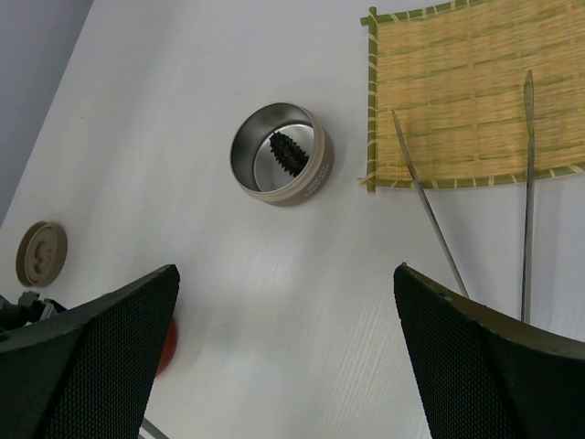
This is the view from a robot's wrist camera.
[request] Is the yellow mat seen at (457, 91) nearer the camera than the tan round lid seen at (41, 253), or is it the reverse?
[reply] the yellow mat
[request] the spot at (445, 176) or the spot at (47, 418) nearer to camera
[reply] the spot at (47, 418)
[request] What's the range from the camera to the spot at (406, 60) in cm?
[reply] approximately 39.7 cm
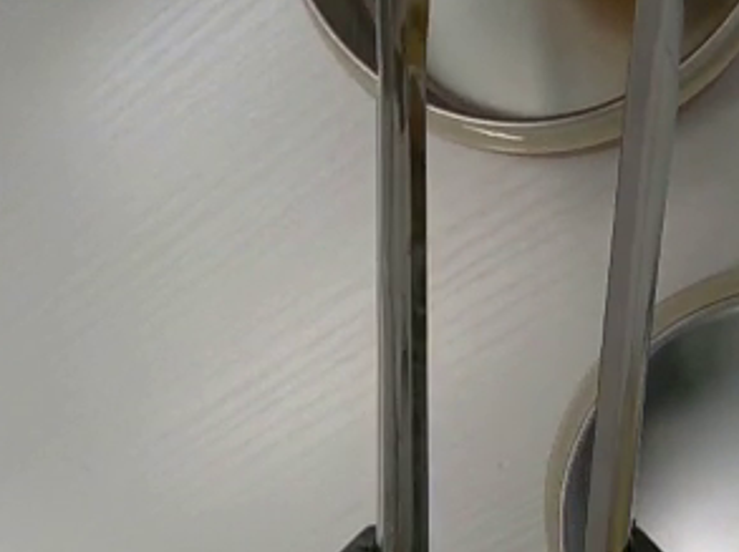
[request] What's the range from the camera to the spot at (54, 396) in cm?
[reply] approximately 30.9 cm
